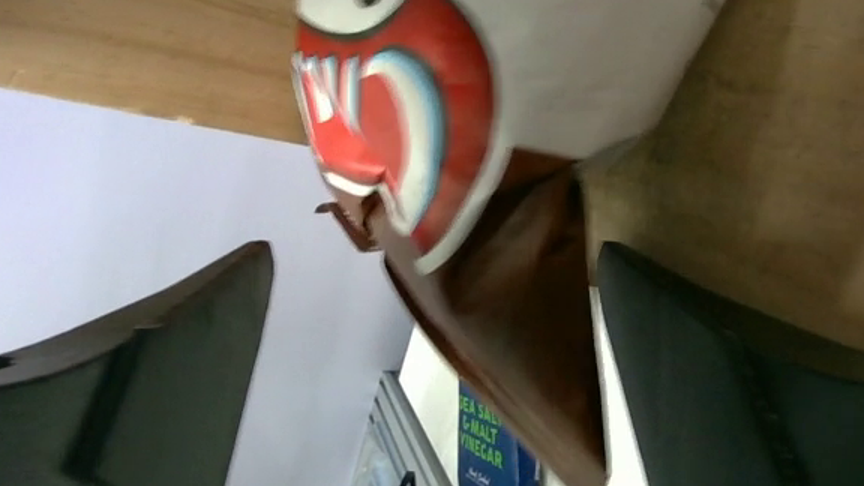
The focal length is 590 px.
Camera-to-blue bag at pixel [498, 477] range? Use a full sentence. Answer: In this image, the depth of the blue bag is roughly 19.3 in.
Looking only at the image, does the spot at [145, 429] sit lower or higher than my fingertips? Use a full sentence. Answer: The spot at [145, 429] is lower in the image.
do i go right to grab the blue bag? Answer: yes
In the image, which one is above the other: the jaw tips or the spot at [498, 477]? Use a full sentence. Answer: In the image, the jaw tips are above the spot at [498, 477].
